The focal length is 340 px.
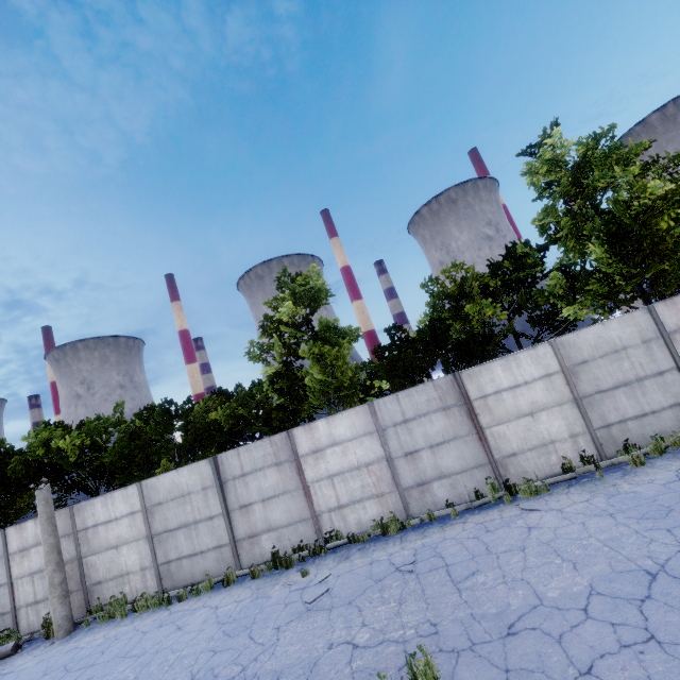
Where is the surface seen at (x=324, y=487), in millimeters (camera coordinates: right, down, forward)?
(-499, 4764, 11008)

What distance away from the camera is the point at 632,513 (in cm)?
684

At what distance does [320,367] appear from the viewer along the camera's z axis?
472 inches

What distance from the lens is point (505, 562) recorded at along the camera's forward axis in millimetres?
6695

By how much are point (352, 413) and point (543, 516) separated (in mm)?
5714

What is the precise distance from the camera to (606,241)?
11.1 m

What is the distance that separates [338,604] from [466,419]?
6033mm

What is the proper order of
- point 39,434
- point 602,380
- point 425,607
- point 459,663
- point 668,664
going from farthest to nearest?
point 39,434
point 602,380
point 425,607
point 459,663
point 668,664

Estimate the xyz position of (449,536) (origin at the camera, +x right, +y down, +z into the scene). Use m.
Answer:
(2.76, 4.93, 8.55)

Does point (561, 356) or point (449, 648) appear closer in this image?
point (449, 648)

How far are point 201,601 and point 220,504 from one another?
2599 millimetres

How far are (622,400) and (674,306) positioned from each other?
10.4 feet

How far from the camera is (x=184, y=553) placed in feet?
37.5

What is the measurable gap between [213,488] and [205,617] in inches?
143

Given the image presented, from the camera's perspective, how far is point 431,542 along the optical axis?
8547mm

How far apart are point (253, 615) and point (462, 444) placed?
709cm

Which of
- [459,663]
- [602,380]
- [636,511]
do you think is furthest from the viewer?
[602,380]

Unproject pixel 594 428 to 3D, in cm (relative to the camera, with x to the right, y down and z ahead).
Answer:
(737, 257, 984)

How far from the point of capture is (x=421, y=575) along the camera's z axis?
7262mm

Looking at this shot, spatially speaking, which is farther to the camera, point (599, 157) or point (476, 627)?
point (599, 157)

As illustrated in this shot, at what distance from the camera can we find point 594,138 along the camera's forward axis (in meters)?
13.0

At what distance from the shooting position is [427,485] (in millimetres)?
10438

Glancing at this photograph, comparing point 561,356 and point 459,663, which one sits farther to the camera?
point 561,356
